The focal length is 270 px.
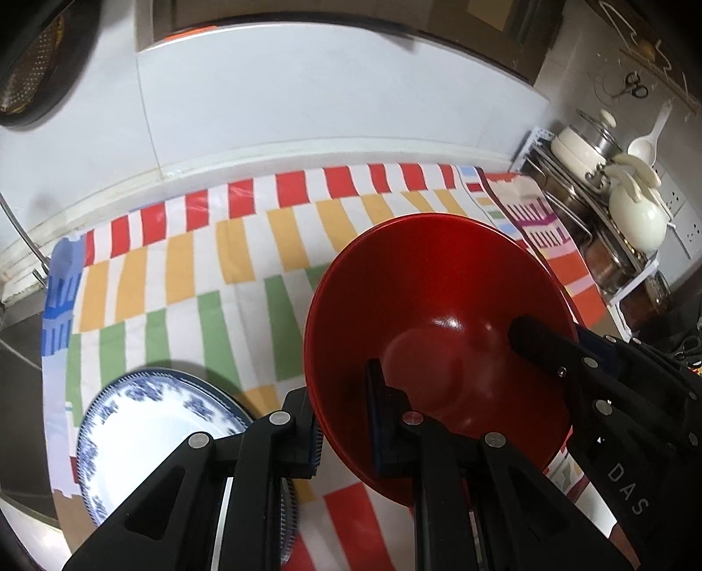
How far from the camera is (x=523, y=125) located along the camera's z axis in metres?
0.404

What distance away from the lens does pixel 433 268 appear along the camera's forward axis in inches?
4.99

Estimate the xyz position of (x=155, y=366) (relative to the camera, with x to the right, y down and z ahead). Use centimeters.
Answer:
(-18.5, 6.5, 20.6)

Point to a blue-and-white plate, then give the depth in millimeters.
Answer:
[149, 431], 166 millimeters

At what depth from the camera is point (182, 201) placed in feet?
0.976

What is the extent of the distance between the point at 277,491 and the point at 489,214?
0.488m

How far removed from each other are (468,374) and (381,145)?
38.3cm

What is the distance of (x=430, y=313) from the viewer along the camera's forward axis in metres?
0.138

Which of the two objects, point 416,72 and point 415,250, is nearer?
point 415,250

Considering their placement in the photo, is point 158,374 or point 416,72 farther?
point 416,72

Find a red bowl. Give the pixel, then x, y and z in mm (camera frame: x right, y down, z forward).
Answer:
[439,316], at (49, 10, 138)

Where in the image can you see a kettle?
(623, 207)

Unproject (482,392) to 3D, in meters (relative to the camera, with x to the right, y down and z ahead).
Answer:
(0.069, 0.048, 0.120)

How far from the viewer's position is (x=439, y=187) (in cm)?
41.7

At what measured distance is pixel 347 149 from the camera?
0.366 m

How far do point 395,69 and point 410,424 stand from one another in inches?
16.17

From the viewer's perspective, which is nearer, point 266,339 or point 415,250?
point 415,250

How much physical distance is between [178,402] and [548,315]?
0.848 ft

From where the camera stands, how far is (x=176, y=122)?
23.5 centimetres

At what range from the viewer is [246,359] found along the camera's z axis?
22.7 centimetres
